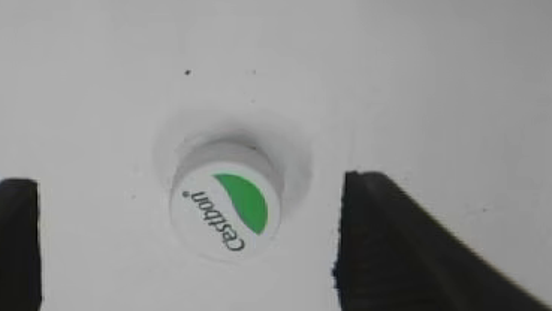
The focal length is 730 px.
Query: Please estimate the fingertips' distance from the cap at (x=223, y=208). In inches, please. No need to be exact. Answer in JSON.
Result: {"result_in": 3}
